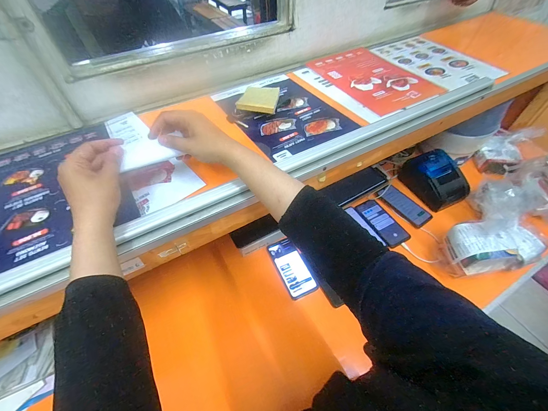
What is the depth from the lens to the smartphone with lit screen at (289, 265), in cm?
70.0
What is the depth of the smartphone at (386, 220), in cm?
79.2
